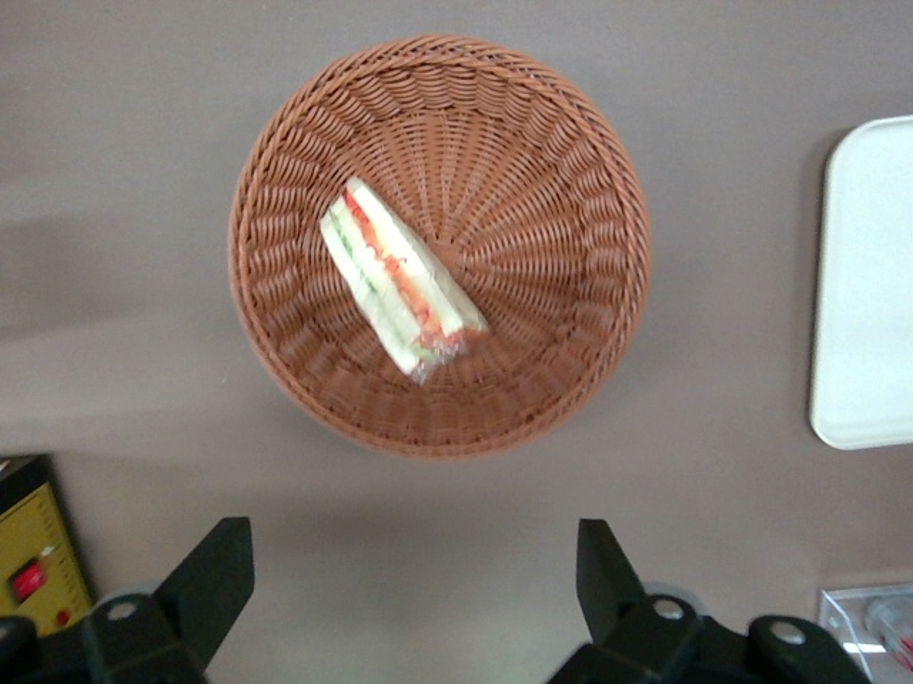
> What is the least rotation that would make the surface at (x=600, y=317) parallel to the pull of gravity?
28°
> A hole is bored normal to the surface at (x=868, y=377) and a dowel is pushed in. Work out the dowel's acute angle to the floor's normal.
0°
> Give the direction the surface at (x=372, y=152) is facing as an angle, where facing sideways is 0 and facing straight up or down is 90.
84°
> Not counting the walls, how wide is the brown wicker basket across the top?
0.272 m
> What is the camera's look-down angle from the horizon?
74°
